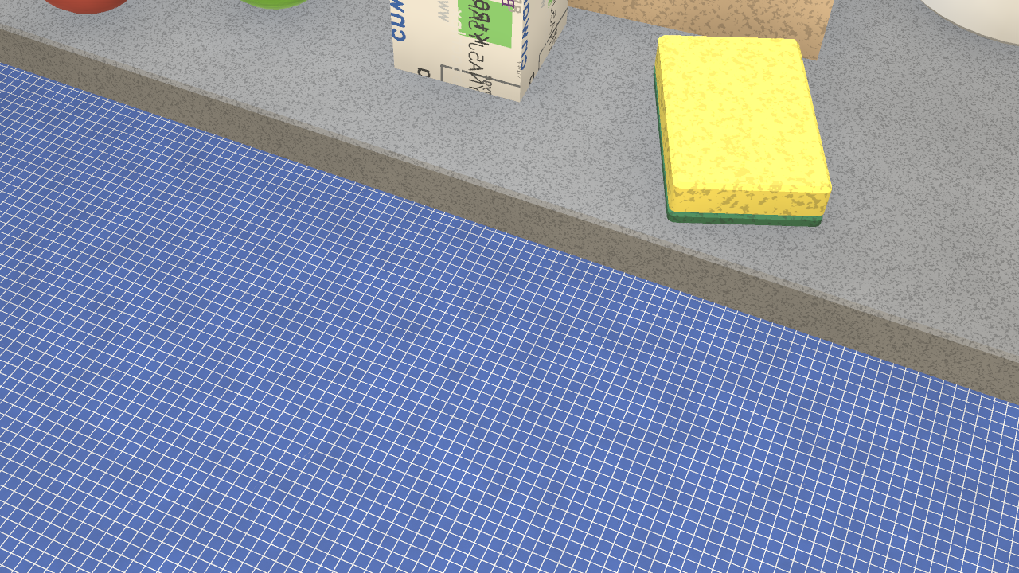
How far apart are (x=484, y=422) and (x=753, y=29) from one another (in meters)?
0.969

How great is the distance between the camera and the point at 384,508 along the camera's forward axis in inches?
56.03

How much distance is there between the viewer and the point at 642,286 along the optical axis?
1668 millimetres

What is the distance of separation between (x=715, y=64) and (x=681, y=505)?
3.143 feet

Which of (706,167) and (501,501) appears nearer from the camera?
(706,167)

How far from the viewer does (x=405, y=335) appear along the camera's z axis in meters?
1.600

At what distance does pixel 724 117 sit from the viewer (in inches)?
21.25

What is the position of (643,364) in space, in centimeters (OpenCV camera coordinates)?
(18.5, 10.7, 157.7)

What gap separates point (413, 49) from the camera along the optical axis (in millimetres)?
582

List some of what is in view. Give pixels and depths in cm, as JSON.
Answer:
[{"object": "sponge", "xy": [738, 132], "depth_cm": 53.3}]

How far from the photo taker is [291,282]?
1657mm

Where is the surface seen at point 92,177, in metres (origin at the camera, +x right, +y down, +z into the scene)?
(-0.651, -0.170, 1.787)

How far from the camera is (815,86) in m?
0.595

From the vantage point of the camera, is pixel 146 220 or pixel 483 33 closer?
pixel 483 33

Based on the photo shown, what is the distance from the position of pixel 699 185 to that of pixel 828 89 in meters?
0.129

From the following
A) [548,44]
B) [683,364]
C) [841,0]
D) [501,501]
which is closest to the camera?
[548,44]

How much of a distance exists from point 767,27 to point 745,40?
0.033 meters

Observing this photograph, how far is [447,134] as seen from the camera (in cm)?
56.5
